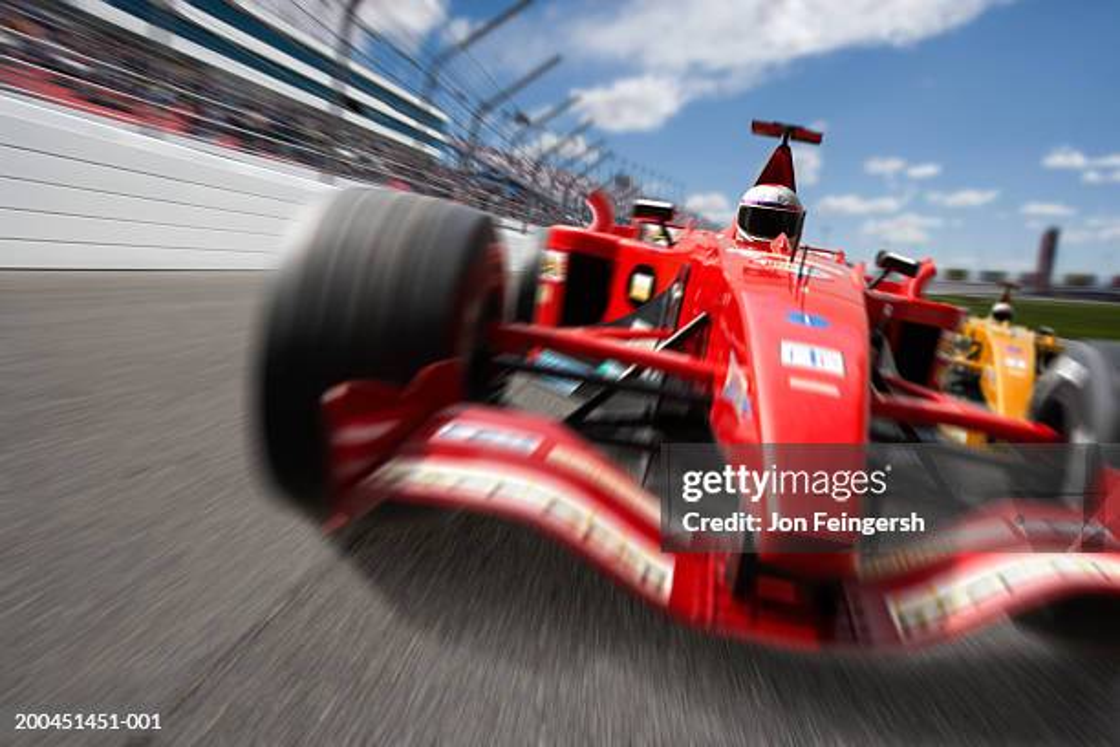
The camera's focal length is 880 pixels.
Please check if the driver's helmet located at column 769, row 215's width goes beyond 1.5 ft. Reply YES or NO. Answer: NO
